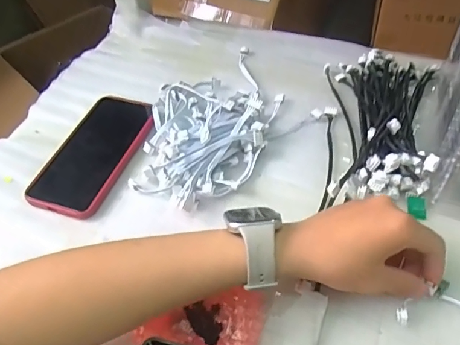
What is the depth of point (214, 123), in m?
0.463
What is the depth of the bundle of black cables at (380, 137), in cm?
47.0
